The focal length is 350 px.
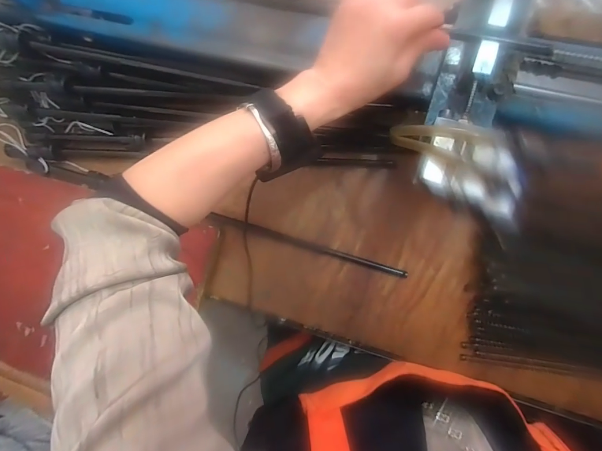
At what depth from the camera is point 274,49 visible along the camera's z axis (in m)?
0.391

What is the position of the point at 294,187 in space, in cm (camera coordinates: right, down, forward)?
(-0.9, -5.2, 47.3)

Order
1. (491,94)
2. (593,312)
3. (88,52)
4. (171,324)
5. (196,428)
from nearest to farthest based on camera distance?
(196,428) < (171,324) < (491,94) < (593,312) < (88,52)

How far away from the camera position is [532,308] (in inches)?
17.61

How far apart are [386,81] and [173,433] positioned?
0.294 m

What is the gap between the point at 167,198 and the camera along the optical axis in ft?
0.835

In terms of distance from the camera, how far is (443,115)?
0.288 meters

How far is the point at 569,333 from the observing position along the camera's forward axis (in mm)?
421

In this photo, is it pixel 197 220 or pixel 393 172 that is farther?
pixel 393 172

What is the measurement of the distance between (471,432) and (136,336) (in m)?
0.252

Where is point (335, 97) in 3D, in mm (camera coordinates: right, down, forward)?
(30, -109, 294)

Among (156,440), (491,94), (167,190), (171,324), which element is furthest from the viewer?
(491,94)

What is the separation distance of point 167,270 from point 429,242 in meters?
0.321

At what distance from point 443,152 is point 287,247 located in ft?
0.809

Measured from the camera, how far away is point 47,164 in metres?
0.509

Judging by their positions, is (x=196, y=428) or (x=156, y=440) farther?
(x=196, y=428)

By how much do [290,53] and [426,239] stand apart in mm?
274

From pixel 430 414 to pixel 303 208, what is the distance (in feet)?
0.915

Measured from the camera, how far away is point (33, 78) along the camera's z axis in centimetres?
49.5

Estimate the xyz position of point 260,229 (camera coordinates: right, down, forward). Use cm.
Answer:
(-5.5, 0.6, 47.4)

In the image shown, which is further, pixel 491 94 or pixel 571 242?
pixel 571 242

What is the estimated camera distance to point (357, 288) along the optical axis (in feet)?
1.469

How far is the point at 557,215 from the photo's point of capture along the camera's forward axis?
0.427 metres
